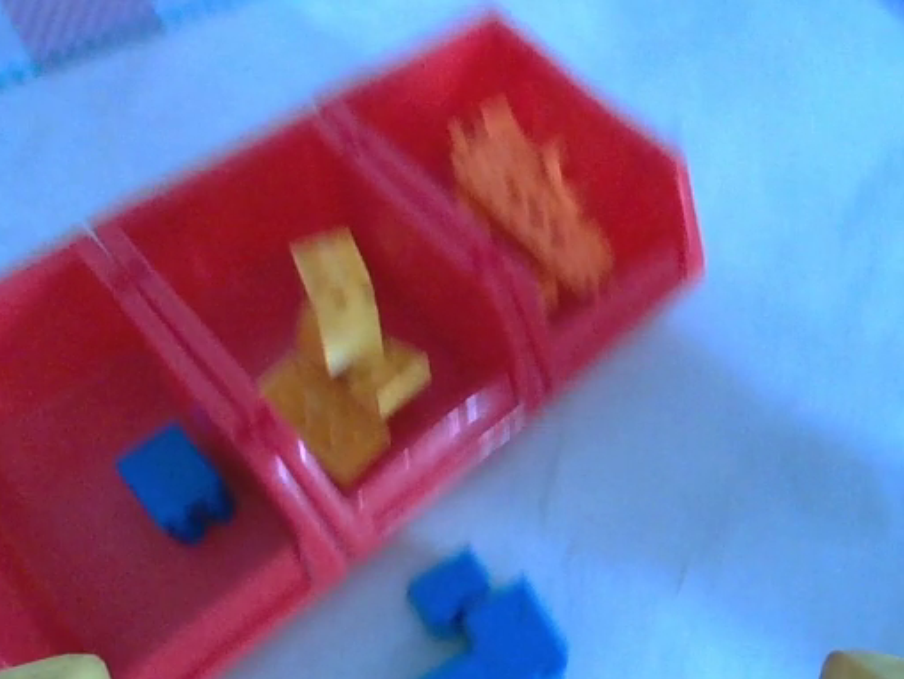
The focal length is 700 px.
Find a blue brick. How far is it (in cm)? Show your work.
Pixel: (453, 585)
Edge pixels: (419, 616), (485, 572)
Size in the image = √((485 − 419)² + (616 − 572)²) = 79 px
Physical size ≈ 3.4 cm
Depth = focal length × physical size / size in the image = 700 × 3.4 / 79 = 30.1 cm
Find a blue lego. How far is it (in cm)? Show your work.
Pixel: (169, 475)
Edge pixels: (145, 440), (206, 525)
Size in the image = √((206 − 145)² + (525 − 440)²) = 105 px
Physical size ≈ 4.6 cm
Depth = focal length × physical size / size in the image = 700 × 4.6 / 105 = 30.7 cm
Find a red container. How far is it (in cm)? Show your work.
Pixel: (631, 182)
Edge pixels: (428, 52), (648, 312)
Size in the image = √((648 − 428)² + (312 − 52)²) = 341 px
Physical size ≈ 17.8 cm
Depth = focal length × physical size / size in the image = 700 × 17.8 / 341 = 36.5 cm
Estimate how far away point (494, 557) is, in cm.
33.6
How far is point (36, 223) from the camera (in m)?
0.391
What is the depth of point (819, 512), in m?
0.360
